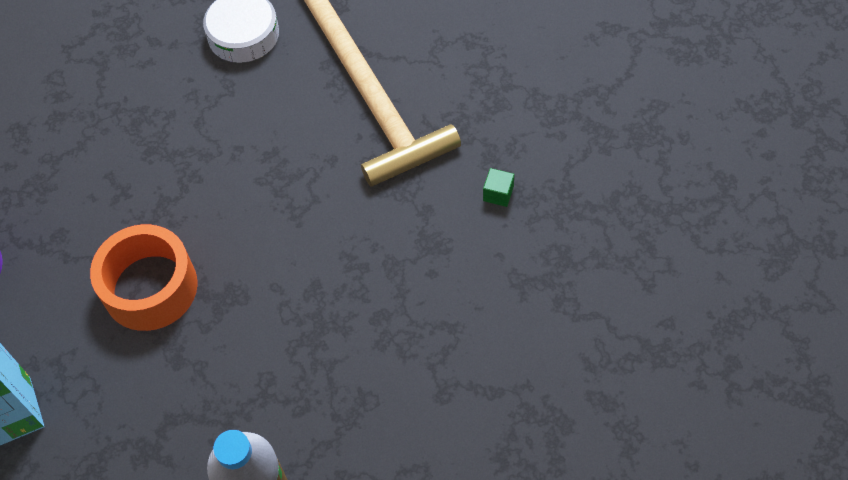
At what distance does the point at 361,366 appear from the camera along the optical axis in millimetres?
1158

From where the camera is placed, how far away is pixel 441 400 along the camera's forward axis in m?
1.14

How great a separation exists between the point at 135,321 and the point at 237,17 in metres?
0.39

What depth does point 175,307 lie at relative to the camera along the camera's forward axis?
1174 millimetres

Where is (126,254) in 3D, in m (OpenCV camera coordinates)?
(-0.312, 0.015, 1.209)

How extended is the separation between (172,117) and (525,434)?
54.6 centimetres

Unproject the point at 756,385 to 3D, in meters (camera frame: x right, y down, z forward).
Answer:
(0.326, 0.143, 1.130)

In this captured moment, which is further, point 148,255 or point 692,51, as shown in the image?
point 692,51

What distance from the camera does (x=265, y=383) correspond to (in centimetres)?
115.3

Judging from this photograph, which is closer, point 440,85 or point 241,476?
point 241,476

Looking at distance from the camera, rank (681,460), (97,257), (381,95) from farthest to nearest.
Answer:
1. (381,95)
2. (97,257)
3. (681,460)

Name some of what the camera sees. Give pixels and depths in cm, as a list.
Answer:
- cube (498, 187): 122.2 cm

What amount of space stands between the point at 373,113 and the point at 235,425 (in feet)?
1.26

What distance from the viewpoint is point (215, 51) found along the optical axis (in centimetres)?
134.9

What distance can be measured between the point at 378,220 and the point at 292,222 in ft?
0.30

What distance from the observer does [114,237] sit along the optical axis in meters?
1.19

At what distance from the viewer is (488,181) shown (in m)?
1.23

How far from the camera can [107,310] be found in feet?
3.90
